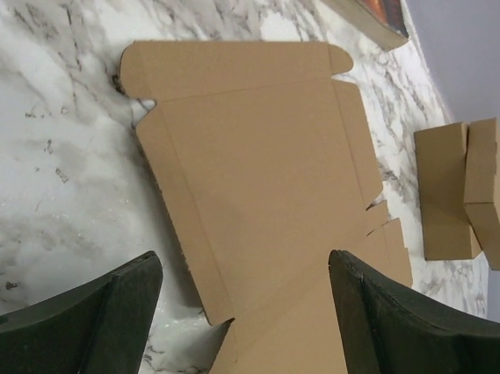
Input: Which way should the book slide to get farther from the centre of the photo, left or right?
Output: Right.
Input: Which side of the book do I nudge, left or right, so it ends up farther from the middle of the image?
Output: Left.
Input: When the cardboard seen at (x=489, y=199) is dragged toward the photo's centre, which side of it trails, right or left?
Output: Right.
